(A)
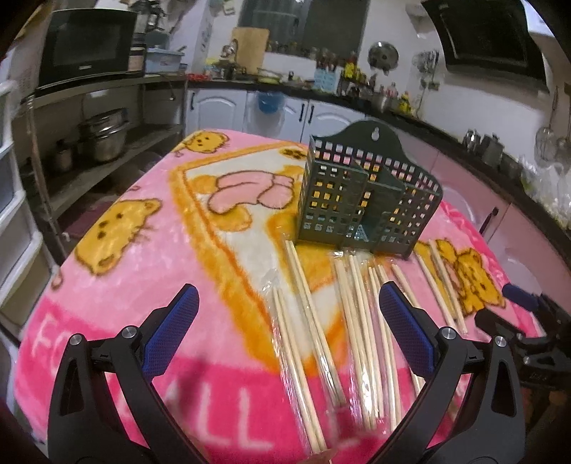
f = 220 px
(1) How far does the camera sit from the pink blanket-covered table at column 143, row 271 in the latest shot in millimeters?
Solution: 194 mm
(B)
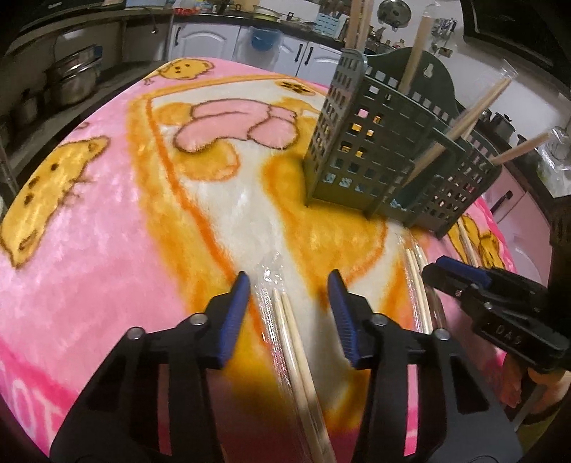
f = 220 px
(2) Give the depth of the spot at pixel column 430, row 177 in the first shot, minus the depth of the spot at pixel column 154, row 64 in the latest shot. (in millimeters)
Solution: -598 mm
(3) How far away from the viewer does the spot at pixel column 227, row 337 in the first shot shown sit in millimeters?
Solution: 163 mm
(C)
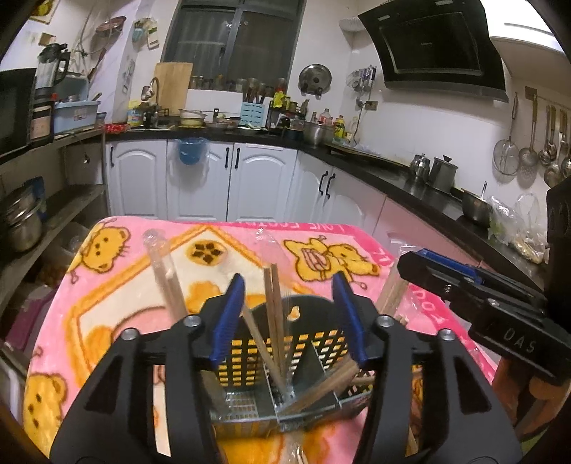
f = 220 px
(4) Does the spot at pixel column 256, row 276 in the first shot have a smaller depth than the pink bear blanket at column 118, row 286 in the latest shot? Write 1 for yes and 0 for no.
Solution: 1
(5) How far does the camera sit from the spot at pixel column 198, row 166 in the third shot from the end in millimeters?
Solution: 418 mm
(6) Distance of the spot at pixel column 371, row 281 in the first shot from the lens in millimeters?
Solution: 238 mm
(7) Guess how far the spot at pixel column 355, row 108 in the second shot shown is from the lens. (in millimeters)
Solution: 117 mm
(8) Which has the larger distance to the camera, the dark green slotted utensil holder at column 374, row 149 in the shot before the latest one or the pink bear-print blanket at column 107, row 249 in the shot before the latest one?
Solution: the dark green slotted utensil holder
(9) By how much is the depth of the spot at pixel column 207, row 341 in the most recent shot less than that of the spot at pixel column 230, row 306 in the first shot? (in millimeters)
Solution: 119 mm
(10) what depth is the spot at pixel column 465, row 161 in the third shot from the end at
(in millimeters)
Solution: 510 mm
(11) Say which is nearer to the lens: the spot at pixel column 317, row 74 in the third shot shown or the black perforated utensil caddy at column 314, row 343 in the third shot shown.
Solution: the black perforated utensil caddy at column 314, row 343 in the third shot shown
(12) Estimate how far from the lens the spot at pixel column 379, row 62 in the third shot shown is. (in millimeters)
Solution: 1278 mm
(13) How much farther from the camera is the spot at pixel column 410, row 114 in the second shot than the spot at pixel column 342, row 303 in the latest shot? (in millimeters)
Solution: 20 mm
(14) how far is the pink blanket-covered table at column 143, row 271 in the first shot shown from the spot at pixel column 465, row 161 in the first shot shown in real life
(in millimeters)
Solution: 836 mm
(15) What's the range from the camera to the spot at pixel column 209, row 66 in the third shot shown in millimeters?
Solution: 1447 mm
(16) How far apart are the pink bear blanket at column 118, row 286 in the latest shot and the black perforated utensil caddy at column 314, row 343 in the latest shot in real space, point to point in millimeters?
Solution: 341 mm
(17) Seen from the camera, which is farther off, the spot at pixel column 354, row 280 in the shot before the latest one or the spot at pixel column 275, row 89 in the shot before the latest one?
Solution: the spot at pixel column 275, row 89 in the shot before the latest one
